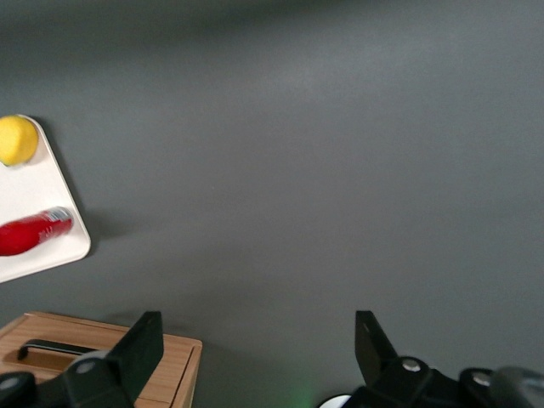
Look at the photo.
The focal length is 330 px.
Input: Determine whether the surface at <512, 339> or the surface at <460, 81> is closer to the camera.
Output: The surface at <460, 81>
Input: Please compute the straight-line distance between the surface at <464, 277> and the tray at <26, 191>. I need it in cm. Roughly is fine.
Output: 83 cm
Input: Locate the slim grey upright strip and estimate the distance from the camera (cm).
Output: Not in view
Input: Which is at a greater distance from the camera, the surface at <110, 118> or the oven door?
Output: No oven door in this image
